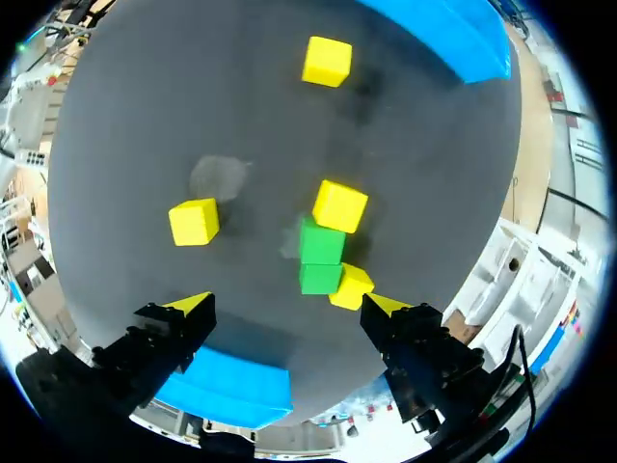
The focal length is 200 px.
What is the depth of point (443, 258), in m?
0.183
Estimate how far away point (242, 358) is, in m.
0.227
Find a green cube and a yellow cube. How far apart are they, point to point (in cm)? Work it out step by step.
Green cube: pixel (322, 243), depth ≈ 14.5 cm
Yellow cube: pixel (329, 57), depth ≈ 10.2 cm
Difference across the image ≈ 12.7 cm
Depth difference = 14.5 − 10.2 = 4.3 cm
Straight-line distance = √(difference across the image² + depth difference²) = √(12.7² + 4.3²) = 13.4 cm
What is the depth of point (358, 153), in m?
0.151
